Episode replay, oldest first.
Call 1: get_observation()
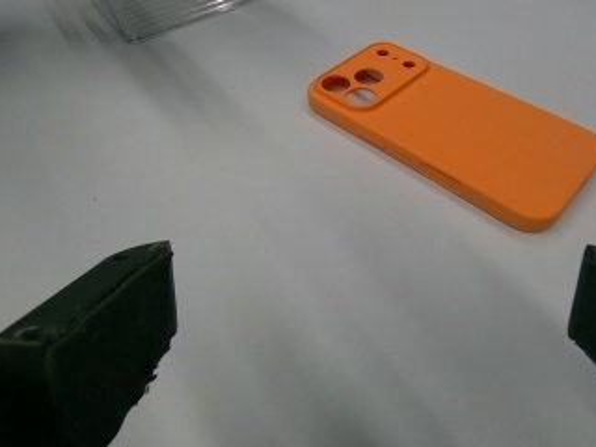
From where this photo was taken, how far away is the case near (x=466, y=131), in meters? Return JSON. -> {"value_m": 0.201}
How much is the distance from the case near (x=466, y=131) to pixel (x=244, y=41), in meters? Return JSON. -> {"value_m": 0.182}
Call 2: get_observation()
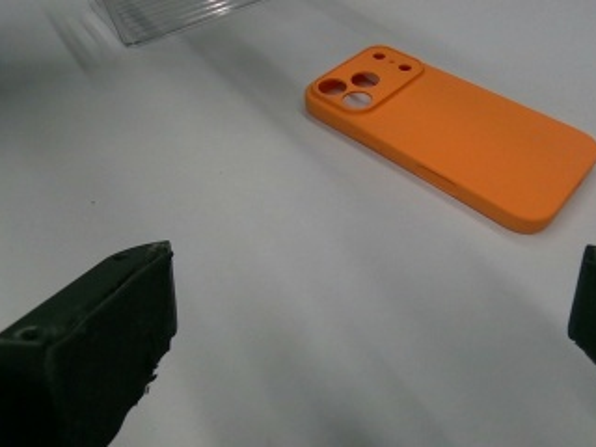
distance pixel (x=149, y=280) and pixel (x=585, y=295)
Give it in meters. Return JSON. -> {"value_m": 0.082}
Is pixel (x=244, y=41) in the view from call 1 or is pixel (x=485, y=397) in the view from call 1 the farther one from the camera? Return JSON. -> {"value": "pixel (x=244, y=41) in the view from call 1"}
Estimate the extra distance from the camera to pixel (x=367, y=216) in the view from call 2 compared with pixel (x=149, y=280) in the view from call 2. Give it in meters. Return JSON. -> {"value_m": 0.120}
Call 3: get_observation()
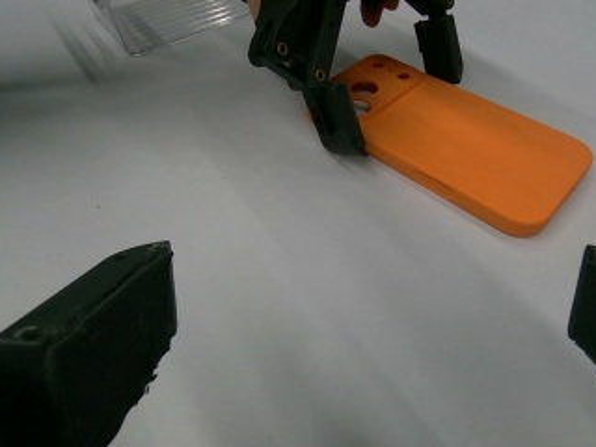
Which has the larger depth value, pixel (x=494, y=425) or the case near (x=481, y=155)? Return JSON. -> {"value": "case near (x=481, y=155)"}
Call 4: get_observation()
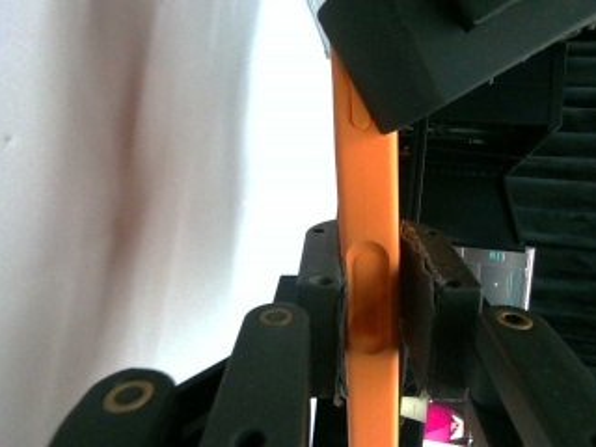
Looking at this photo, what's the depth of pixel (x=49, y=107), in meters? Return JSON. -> {"value_m": 0.104}
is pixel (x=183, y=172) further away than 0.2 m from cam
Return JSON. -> {"value": false}
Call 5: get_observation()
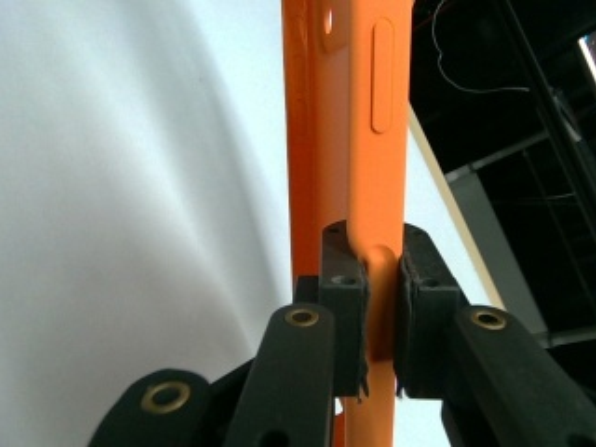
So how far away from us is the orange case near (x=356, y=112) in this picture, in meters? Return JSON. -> {"value_m": 0.074}
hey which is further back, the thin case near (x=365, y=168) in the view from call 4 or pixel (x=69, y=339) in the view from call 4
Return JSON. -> {"value": "pixel (x=69, y=339) in the view from call 4"}
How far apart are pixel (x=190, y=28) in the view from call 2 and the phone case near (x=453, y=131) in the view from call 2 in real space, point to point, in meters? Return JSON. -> {"value_m": 0.231}
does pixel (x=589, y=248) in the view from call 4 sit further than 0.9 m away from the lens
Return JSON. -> {"value": true}
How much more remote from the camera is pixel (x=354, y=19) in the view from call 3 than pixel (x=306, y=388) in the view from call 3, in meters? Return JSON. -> {"value_m": 0.181}
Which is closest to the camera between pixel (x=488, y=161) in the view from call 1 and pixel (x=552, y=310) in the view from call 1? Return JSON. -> {"value": "pixel (x=552, y=310) in the view from call 1"}
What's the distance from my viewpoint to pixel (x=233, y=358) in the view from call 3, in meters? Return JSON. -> {"value_m": 0.162}
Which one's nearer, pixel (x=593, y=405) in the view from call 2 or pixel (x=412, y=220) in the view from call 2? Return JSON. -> {"value": "pixel (x=593, y=405) in the view from call 2"}
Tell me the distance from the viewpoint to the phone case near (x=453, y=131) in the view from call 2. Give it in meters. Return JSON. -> {"value_m": 0.204}
